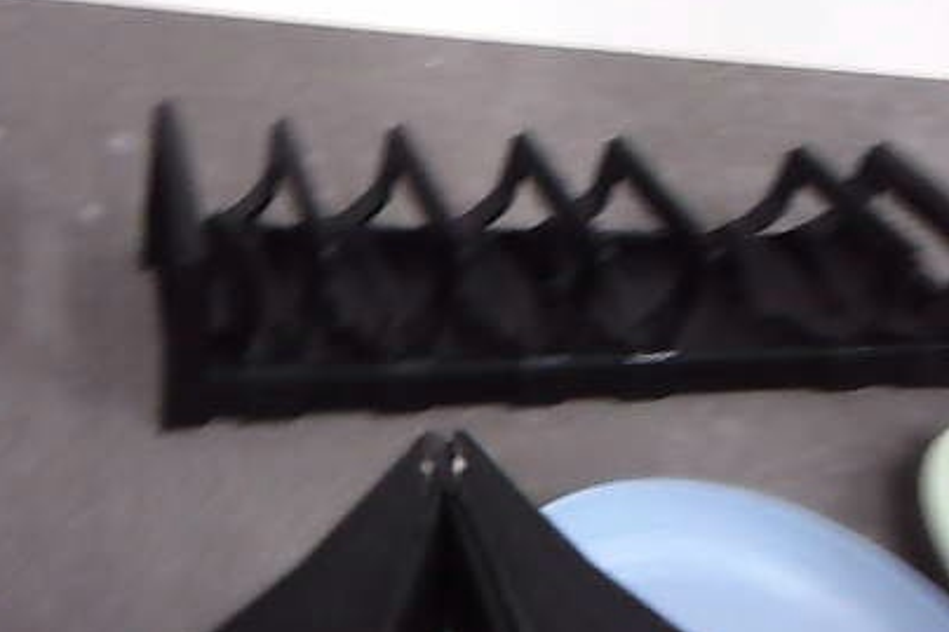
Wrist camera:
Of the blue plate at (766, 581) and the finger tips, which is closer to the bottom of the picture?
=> The blue plate at (766, 581) is nearer the bottom of the picture than the finger tips.
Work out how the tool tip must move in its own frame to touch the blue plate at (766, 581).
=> The gripper should go 11.7 cm to the right, 17.5 cm down and 20.6 cm forward.
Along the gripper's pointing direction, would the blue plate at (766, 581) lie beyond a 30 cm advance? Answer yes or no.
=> No
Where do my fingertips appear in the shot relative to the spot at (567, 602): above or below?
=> The fingertips appear above the spot at (567, 602) in the shot.
